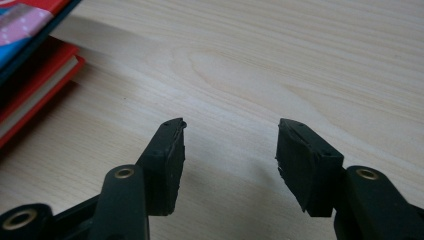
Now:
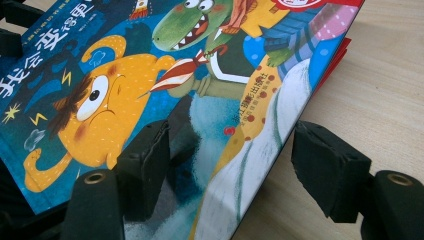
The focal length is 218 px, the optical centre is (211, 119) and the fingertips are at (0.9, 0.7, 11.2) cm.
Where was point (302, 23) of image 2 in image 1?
out of view
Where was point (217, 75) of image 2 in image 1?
out of view
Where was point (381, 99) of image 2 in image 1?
[125, 110]
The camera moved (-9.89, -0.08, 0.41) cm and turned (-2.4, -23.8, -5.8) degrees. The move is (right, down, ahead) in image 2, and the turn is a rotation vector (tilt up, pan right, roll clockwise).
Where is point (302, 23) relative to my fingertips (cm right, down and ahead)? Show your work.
Same point in image 1: out of view, so can't triangulate
Depth ≈ 10.1 cm
Right of the camera = (x - centre x) * depth / focal length = (302 - 211) * 10.1 / 218 = 4.2 cm
Down from the camera = (y - centre y) * depth / focal length = (23 - 119) * 10.1 / 218 = -4.4 cm
From the fingertips = (right, down, depth) - fingertips = (4.2, -4.4, 10.1) - (0.9, 0.7, 11.2) = (3.3, -5.1, -1.1) cm
Would the fingertips close on that exact spot? no
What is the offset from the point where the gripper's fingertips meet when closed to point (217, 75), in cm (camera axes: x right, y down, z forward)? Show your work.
Same point in image 1: out of view, so can't triangulate
Depth ≈ 10.5 cm
Right of the camera = (x - centre x) * depth / focal length = (217 - 211) * 10.5 / 218 = 0.3 cm
Down from the camera = (y - centre y) * depth / focal length = (75 - 119) * 10.5 / 218 = -2.1 cm
From the fingertips = (right, down, depth) - fingertips = (0.3, -2.1, 10.5) - (0.9, 0.7, 11.2) = (-0.6, -2.8, -0.7) cm
Would the fingertips close on that exact spot? no
